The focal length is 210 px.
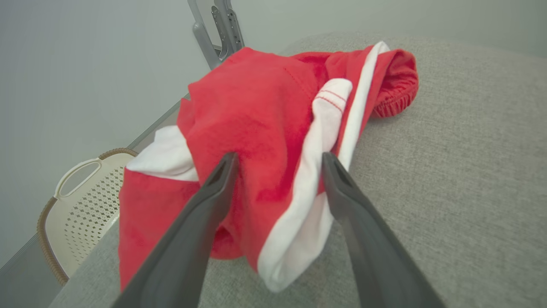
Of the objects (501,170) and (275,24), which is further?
(275,24)

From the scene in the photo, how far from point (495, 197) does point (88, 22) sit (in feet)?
1.960

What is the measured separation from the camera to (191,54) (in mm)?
559

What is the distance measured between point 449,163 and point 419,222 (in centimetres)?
4.2

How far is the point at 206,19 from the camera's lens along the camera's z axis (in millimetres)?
599

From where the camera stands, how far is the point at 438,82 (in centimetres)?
15.6

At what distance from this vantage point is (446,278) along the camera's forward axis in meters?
0.089

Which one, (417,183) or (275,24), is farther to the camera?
(275,24)

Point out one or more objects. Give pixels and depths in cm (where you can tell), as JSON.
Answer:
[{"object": "cream perforated basket", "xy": [81, 201], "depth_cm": 41.4}, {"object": "garment", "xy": [256, 111]}]

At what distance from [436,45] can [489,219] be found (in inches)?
6.38

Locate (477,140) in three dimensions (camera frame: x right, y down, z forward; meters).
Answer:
(0.123, -0.005, 0.123)

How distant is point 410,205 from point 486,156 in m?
0.057

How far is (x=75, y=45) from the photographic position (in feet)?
1.210

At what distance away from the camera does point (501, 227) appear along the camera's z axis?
9.5 cm

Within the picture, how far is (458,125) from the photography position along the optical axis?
131mm

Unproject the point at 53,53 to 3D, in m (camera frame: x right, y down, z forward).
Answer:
(-0.399, -0.171, 0.350)

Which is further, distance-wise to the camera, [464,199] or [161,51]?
[161,51]

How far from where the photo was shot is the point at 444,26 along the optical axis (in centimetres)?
40.9
